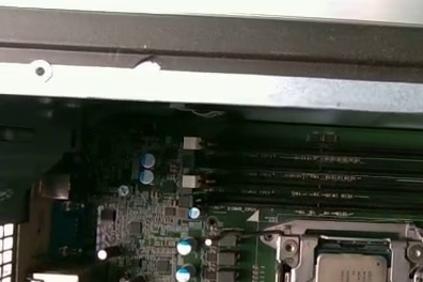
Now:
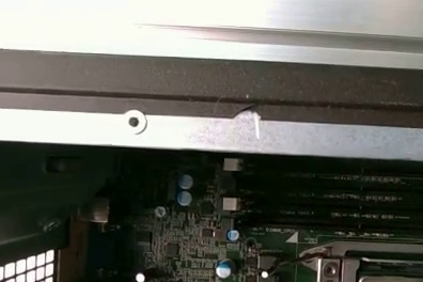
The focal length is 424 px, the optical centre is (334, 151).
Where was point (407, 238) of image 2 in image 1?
[366, 217]
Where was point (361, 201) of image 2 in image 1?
[320, 180]
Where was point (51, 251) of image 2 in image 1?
[10, 225]
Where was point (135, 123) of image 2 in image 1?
[41, 72]
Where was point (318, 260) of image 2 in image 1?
[278, 237]
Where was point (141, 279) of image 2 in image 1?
[103, 255]
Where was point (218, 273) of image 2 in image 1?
[179, 251]
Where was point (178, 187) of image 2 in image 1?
[141, 166]
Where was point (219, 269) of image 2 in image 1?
[180, 246]
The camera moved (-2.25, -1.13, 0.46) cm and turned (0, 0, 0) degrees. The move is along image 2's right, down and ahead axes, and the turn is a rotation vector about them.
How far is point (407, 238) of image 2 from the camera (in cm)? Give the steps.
In image 1: (366, 217)
Lens distortion: small
With the camera's turn undone = (366, 217) rotated by (0, 0, 0) degrees = (366, 217)
Parallax in x = 366 - 407 = -41 px
Pixels from centre = 366 - 334 = 32 px
Depth = (focal length · move right - pixels from centre · move ahead) / parallax = (424 · (-2.25) - 32 · 0.46) / (-41) = (-954 - 14.72) / (-41) = -968.72 / (-41) = 23.6 cm
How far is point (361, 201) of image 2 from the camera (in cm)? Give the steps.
In image 1: (320, 180)
Lens distortion: small
With the camera's turn undone = (320, 180) rotated by (0, 0, 0) degrees = (320, 180)
Parallax in x = 320 - 361 = -41 px
Pixels from centre = 320 - 334 = -14 px
Depth = (focal length · move right - pixels from centre · move ahead) / parallax = (424 · (-2.25) - (-14) · 0.46) / (-41) = (-954 - (-6.44)) / (-41) = -947.56 / (-41) = 23.1 cm
